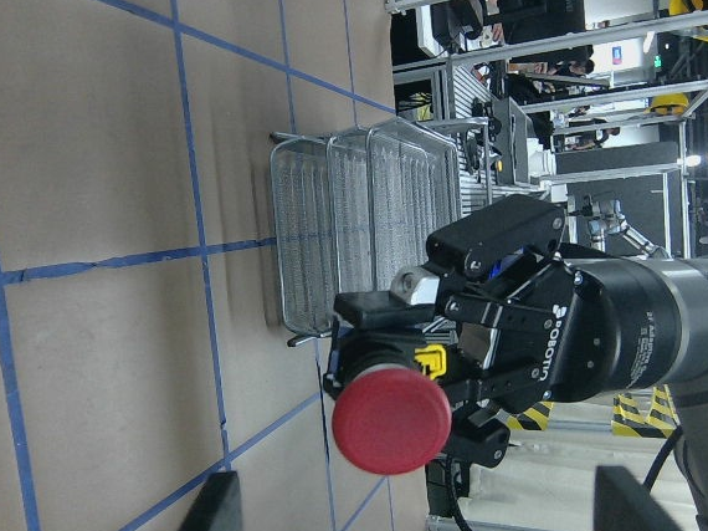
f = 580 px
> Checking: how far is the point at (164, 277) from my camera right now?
581mm
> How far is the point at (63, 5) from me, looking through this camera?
485mm
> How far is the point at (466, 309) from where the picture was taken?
255mm
